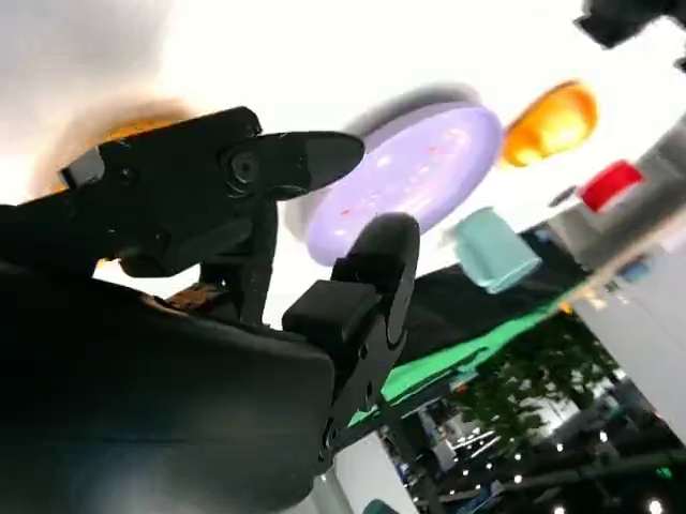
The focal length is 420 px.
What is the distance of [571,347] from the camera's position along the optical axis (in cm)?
365.5

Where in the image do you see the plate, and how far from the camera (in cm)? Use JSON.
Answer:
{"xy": [413, 176], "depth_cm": 38.0}

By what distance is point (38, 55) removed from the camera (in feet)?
0.52

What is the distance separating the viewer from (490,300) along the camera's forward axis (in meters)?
1.08

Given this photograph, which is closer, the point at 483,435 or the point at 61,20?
the point at 61,20

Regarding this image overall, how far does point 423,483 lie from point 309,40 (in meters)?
0.88

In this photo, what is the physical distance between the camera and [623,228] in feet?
6.78

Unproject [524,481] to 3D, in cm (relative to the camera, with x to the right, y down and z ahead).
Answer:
(187.4, 228.2, 429.9)

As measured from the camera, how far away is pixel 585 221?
7.228 feet

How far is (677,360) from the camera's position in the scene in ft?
7.39

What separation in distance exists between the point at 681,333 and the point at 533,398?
196.5 centimetres

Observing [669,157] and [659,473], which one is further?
[659,473]

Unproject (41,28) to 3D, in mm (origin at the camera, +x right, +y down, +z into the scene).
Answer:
(-111, -86, 153)

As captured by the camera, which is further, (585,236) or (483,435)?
(483,435)

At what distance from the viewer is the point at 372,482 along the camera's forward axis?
2.00m

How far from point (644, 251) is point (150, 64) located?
246.7 cm

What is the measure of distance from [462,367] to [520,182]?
102.7cm

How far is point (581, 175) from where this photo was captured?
673 mm
